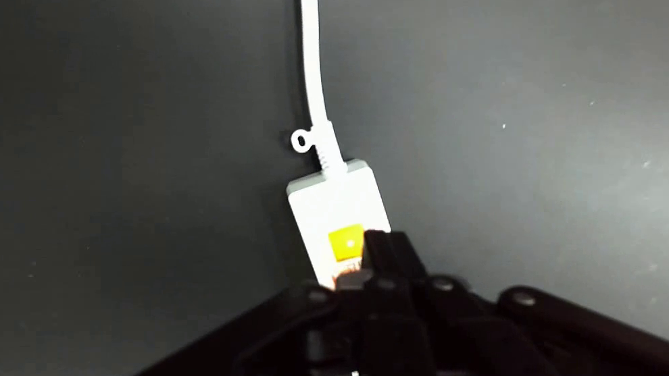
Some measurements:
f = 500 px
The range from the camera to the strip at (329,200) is 11.1 inches.
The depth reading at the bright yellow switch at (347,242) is 11.4 inches.
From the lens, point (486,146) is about 12.6 inches away.
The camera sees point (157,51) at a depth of 11.3 inches.
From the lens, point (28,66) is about 11.0 inches away.
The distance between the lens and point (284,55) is 11.6 inches.
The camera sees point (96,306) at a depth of 12.2 inches.
